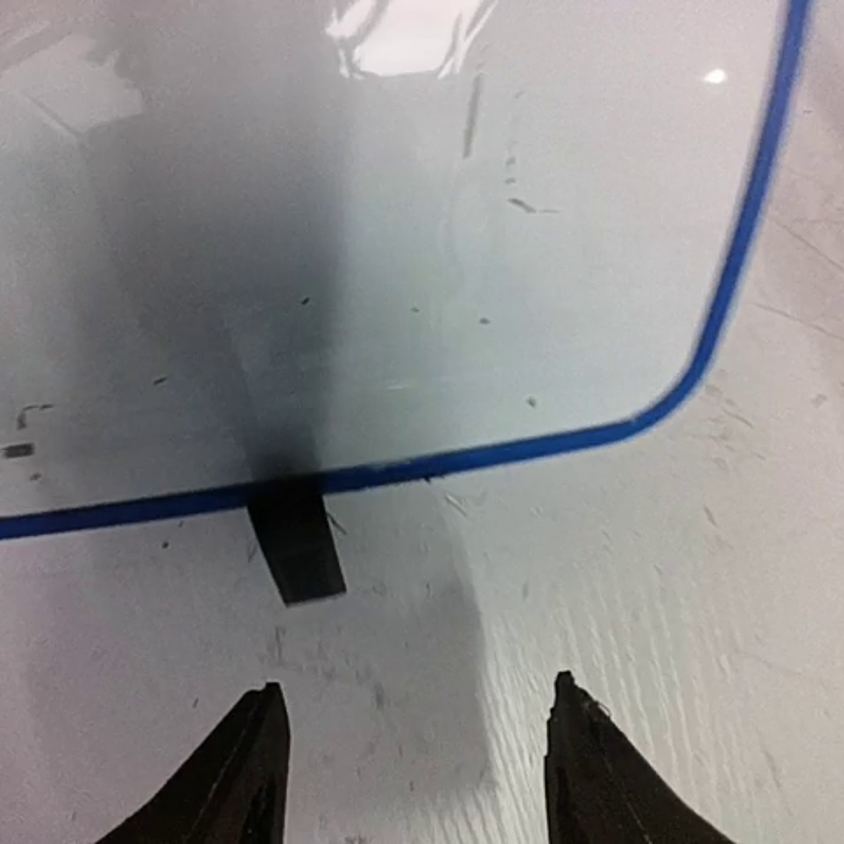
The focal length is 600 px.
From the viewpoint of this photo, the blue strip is 5.1 inches away.
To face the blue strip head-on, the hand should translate 2.2 inches left and 0.5 inches up.
